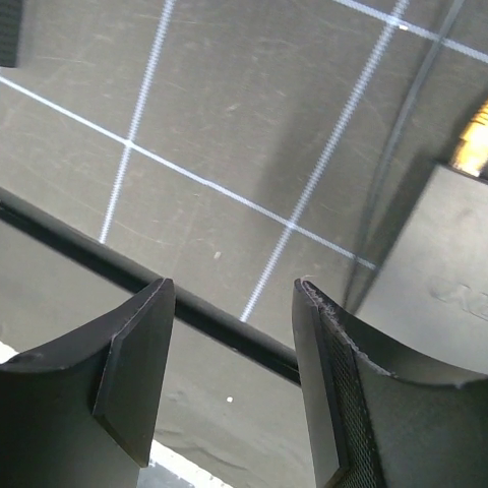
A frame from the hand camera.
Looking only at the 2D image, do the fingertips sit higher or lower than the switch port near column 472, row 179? The fingertips are lower in the 2D image.
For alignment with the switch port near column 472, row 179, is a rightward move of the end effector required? yes
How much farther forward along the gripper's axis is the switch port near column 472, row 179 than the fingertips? It's 4.4 centimetres.
